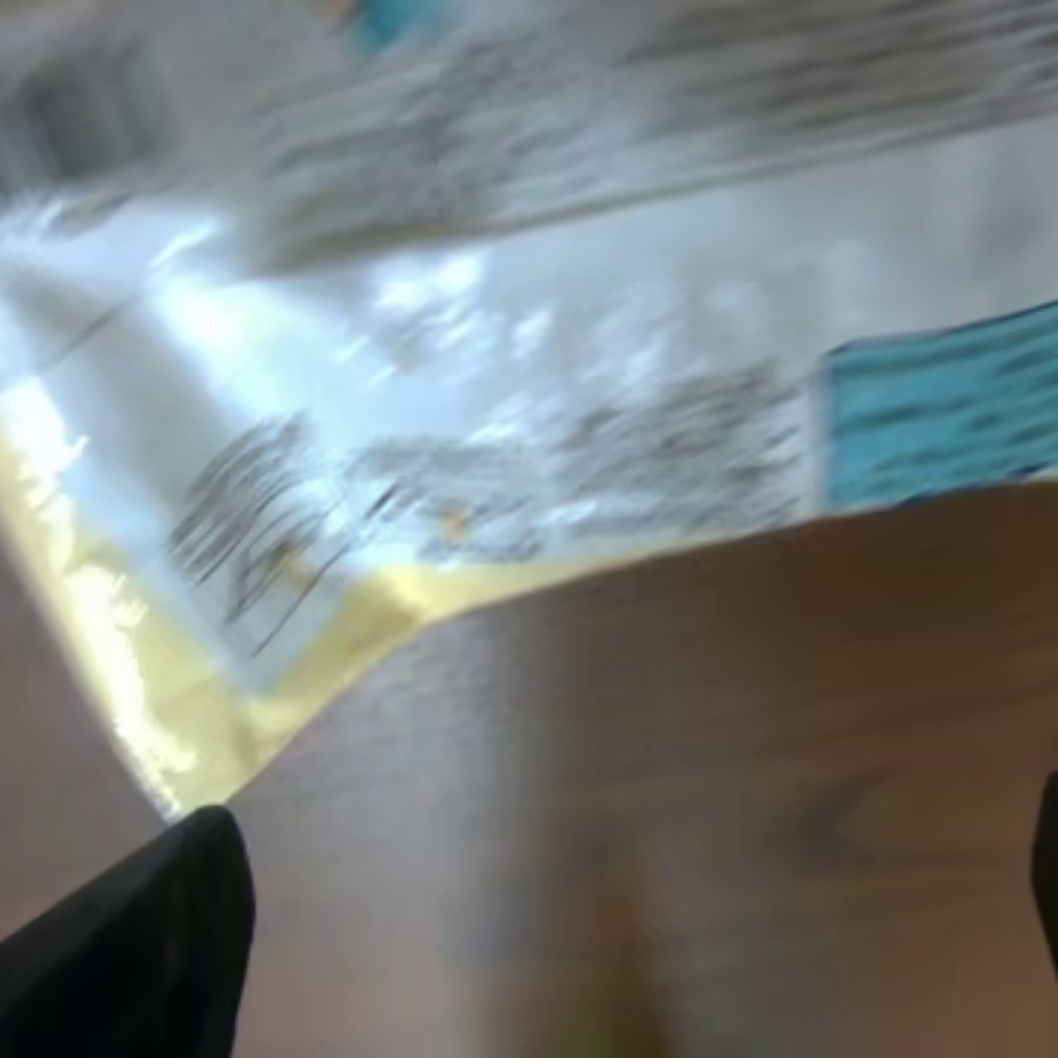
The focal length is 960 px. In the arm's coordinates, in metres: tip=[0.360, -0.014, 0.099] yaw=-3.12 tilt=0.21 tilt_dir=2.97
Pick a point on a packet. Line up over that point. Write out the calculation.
Packet: at (568, 324)
Going straight down, the gripper lands at: (509, 455)
Error right in the image ≈ 0.013 m
Error up in the image ≈ 0.026 m
Image right, in the arm's axes = (cos(yaw), sin(yaw)) = (cos(-3.12), sin(-3.12)) = (-1.000, -0.022)
Image up, in the arm's axes = (-sin(yaw), cos(yaw)) = (0.022, -1.000)
Move = error right * image right + error up * image up = 0.013 * (-1.000, -0.022) + 0.026 * (0.022, -1.000) = (-0.012, -0.026) m
Target = tip + move = (0.360, -0.014) + (-0.012, -0.026) = (0.348, -0.040) m
Distance to move = sqrt((-0.012)^2 + (-0.026)^2) = 0.029 m
Already lined up (within 0.02 m)? 0.029 >= 0.02, so no
